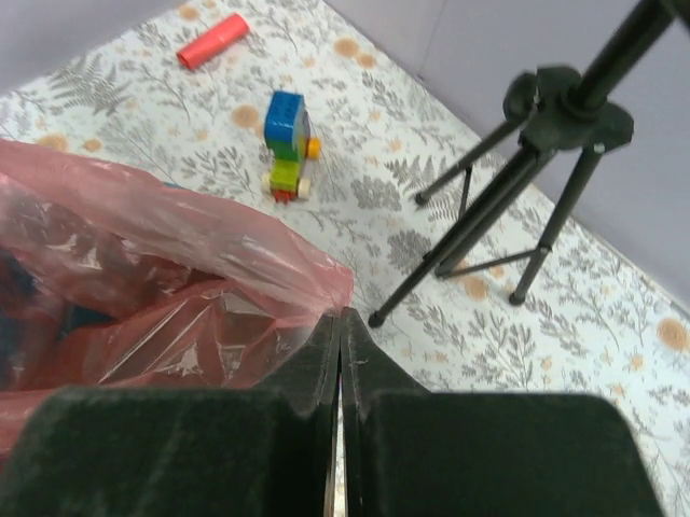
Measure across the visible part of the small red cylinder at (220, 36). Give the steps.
Physical size ≈ 12.1 cm
Opposite edges: (181, 63), (245, 20)
Size in pixels = √((245 − 181)² + (63 − 20)²) = 77 px
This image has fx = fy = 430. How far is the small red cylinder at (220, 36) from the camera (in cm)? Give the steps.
Depth = focal length × physical size / size in pixels = 430 × 12.1 / 77 = 67.6 cm
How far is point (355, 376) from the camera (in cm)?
8.8
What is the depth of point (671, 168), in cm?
45.8
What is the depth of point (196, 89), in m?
0.617
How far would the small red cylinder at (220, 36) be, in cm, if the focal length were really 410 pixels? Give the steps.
Depth = focal length × physical size / size in pixels = 410 × 12.1 / 77 = 64.4 cm
